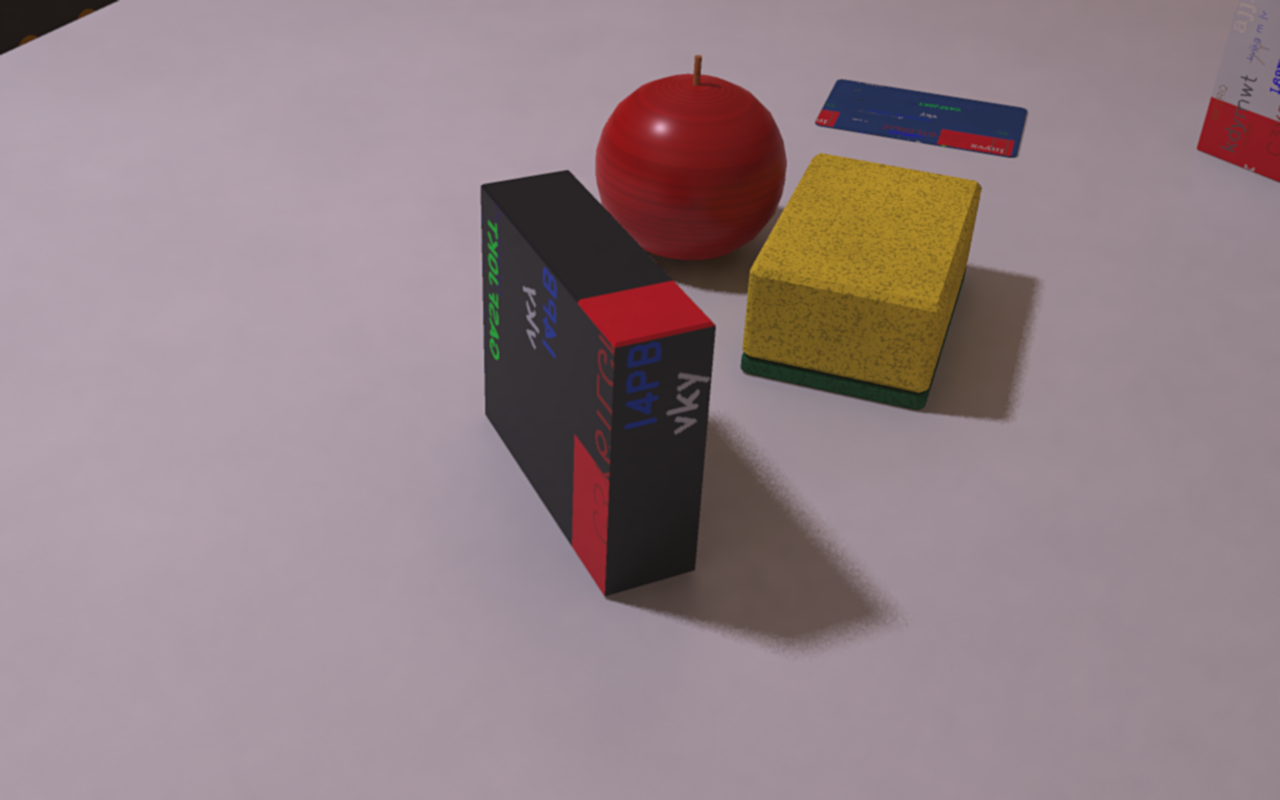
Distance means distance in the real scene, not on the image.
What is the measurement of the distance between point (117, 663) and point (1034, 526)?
245 mm

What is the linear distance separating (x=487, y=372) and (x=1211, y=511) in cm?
21.2

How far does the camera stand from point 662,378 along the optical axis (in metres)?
0.34

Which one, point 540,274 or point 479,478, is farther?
point 479,478

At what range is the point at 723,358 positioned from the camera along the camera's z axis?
0.47 meters

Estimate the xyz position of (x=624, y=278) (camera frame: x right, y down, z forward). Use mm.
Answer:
(-4, -30, 358)

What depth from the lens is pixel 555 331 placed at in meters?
0.37

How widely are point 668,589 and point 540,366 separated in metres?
0.07

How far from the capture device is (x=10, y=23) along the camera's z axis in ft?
2.40

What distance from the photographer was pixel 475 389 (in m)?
0.45

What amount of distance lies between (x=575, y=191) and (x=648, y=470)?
0.08 metres

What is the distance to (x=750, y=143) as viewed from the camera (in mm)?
490

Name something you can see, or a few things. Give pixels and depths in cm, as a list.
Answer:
- box [595,377]: 34.9 cm
- card [924,118]: 63.6 cm

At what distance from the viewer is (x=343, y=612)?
370 millimetres

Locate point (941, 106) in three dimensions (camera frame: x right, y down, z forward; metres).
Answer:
(0.133, -0.130, 0.648)

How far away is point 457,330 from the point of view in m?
0.48

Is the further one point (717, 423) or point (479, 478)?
point (717, 423)

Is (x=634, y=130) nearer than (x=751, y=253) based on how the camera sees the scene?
Yes
